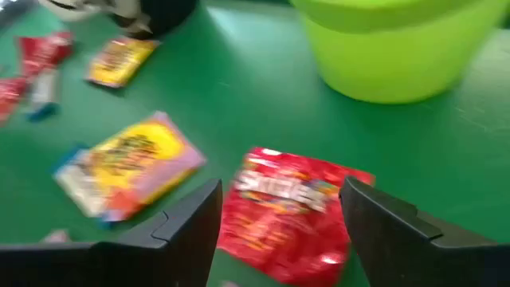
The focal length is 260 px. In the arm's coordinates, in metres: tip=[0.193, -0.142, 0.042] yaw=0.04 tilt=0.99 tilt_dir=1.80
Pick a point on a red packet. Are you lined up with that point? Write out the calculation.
Red packet: at (290, 212)
Going straight down, the gripper lands at: (299, 219)
Error right in the image: about -0.005 m
Error up in the image: about 0.005 m
Image right, in the arm's axes = (cos(yaw), sin(yaw)) = (cos(0.04), sin(0.04)) = (0.999, 0.040)
Image up, in the arm's axes = (-sin(yaw), cos(yaw)) = (-0.040, 0.999)
Move = error right * image right + error up * image up = -0.005 * (0.999, 0.040) + 0.005 * (-0.040, 0.999) = (-0.005, 0.005) m
Goal = tip + move = (0.193, -0.142) + (-0.005, 0.005) = (0.188, -0.137) m
Distance to move = sqrt((-0.005)^2 + 0.005^2) = 0.007 m
Lined up (within 0.02 m)? 0.007 < 0.02, so yes
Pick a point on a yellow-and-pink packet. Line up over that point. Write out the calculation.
Yellow-and-pink packet: at (127, 171)
Going straight down, the gripper lands at: (299, 219)
Error right in the image: about -0.125 m
Error up in the image: about 0.046 m
Image right, in the arm's axes = (cos(yaw), sin(yaw)) = (cos(0.04), sin(0.04)) = (0.999, 0.040)
Image up, in the arm's axes = (-sin(yaw), cos(yaw)) = (-0.040, 0.999)
Move = error right * image right + error up * image up = -0.125 * (0.999, 0.040) + 0.046 * (-0.040, 0.999) = (-0.127, 0.041) m
Goal = tip + move = (0.193, -0.142) + (-0.127, 0.041) = (0.066, -0.101) m
Distance to move = sqrt((-0.127)^2 + 0.041^2) = 0.133 m
Already lined up (within 0.02 m)? 0.133 >= 0.02, so no
